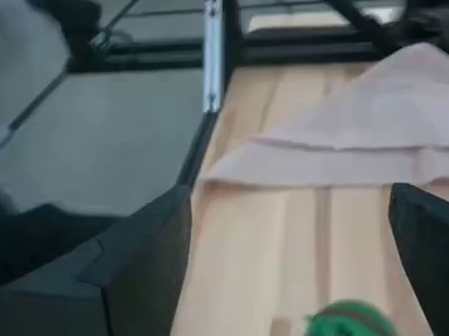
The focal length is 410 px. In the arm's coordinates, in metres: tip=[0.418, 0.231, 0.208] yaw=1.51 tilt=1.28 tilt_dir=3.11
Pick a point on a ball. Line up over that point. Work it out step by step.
Ball: pixel (349, 332)
Spot straight below the gripper: below the picture
Gap right in the picture ≈ 0.030 m
Gap up in the picture ≈ 0.040 m
Picture right, in the arm's axes = (cos(yaw), sin(yaw)) = (cos(1.51), sin(1.51)) = (0.061, 0.998)
Picture up, in the arm's axes = (-sin(yaw), cos(yaw)) = (-0.998, 0.061)
Move = gap right × picture right + gap up × picture up = 0.030 × (0.061, 0.998) + 0.040 × (-0.998, 0.061) = (-0.038, 0.032) m
Goal = tip + move = (0.418, 0.231) + (-0.038, 0.032) = (0.380, 0.263) m
Length of the move = √((-0.038)² + 0.032²) = 0.050 m
Lined up before moving (within 0.02 m)? 0.050 ≥ 0.02, so no
